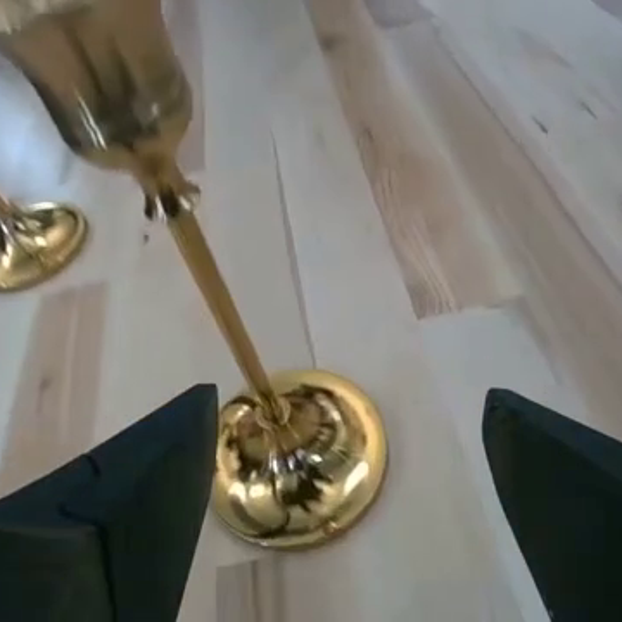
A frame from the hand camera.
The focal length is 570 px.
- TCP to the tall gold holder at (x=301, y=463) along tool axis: 6 centimeters
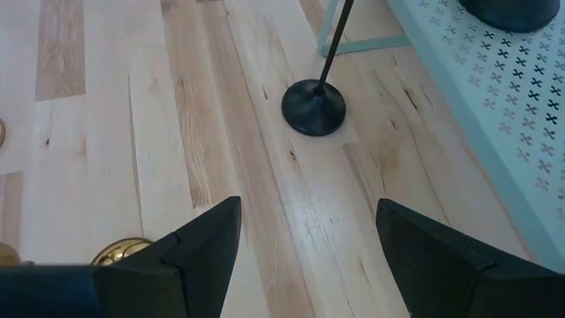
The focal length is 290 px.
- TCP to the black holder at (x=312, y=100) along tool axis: 19 centimeters
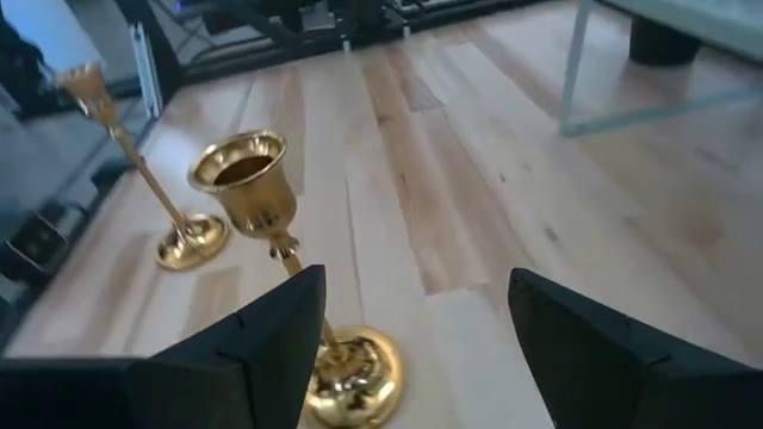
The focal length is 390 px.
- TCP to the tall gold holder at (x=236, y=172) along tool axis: 3 centimeters
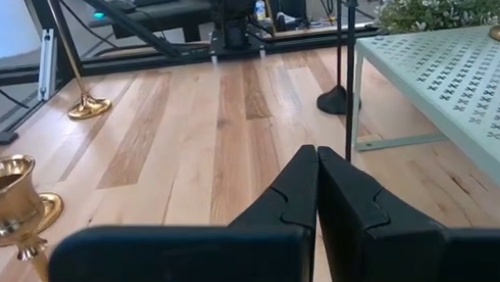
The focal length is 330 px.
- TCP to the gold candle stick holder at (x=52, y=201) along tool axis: 20 centimeters
